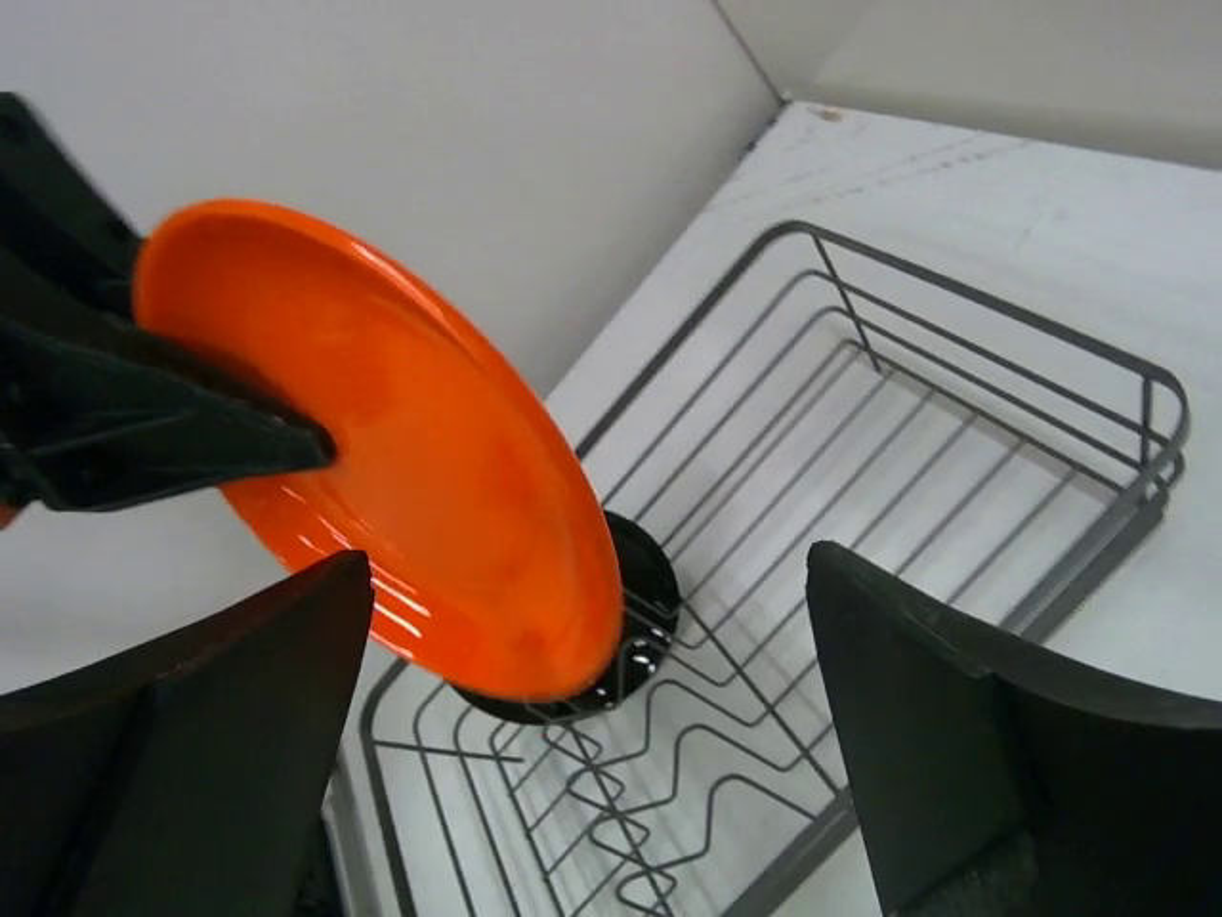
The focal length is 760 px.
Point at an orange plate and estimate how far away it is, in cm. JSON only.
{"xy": [455, 482], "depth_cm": 19.7}
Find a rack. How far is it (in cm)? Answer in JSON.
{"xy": [948, 434], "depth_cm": 42.7}
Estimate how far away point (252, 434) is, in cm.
20.4
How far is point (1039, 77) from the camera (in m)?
0.444
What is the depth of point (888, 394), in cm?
46.4
